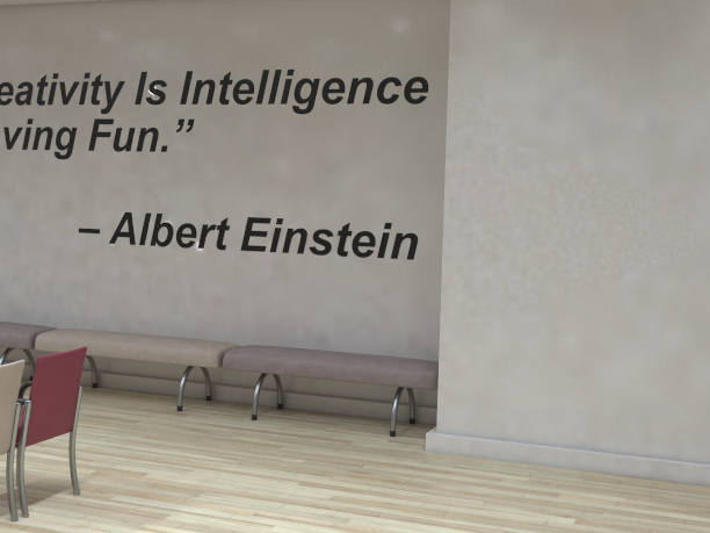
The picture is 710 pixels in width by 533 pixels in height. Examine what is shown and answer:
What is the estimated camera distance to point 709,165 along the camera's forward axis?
264 inches

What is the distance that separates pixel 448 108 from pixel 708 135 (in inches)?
69.6

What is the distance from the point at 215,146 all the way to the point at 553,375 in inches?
143

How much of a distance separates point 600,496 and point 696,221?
74.4 inches

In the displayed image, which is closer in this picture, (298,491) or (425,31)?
(298,491)

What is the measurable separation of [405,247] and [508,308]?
1.39m

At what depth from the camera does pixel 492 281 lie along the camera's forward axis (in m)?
7.25

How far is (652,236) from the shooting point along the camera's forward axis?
270 inches

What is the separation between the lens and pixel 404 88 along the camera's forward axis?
8.30 metres

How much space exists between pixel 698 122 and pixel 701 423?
6.47 feet

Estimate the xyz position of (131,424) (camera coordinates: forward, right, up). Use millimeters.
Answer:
(7992, -1725, -1216)

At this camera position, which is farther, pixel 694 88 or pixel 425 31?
pixel 425 31

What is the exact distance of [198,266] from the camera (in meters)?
9.05

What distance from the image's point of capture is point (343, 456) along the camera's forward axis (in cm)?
721

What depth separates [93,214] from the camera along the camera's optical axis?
9421 millimetres

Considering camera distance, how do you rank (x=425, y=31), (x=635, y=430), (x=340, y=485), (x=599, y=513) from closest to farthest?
(x=599, y=513) < (x=340, y=485) < (x=635, y=430) < (x=425, y=31)

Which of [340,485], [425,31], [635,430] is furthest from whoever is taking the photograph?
[425,31]

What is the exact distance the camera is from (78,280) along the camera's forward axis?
9.51 meters

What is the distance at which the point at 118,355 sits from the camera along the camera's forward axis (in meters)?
8.71

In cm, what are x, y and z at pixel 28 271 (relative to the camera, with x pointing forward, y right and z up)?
(971, -308, -4)

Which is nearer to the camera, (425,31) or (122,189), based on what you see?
(425,31)

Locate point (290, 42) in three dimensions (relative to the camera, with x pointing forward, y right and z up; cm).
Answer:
(863, -54, 189)

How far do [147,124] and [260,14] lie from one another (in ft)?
4.73
